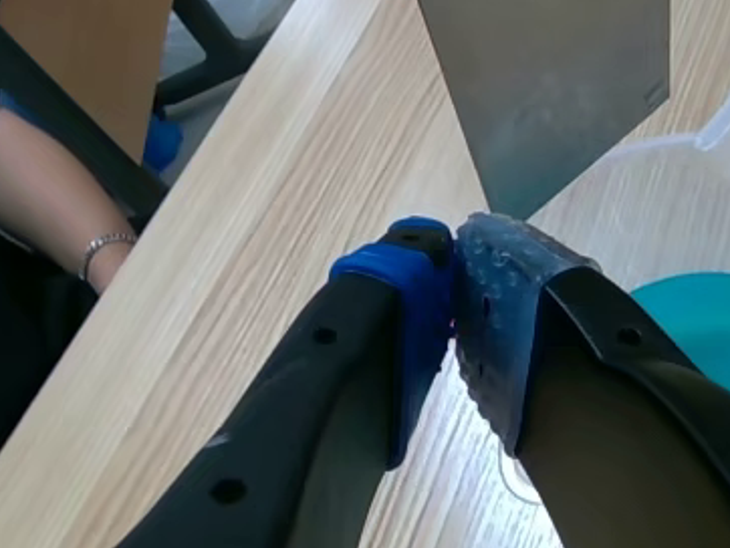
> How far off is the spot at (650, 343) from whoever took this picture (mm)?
91 mm
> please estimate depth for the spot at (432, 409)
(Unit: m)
0.287 m
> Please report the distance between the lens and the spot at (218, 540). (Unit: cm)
6.4 cm
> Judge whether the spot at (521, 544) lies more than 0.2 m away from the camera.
Yes
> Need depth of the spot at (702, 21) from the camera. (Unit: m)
0.330 m
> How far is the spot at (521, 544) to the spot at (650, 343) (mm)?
173 mm
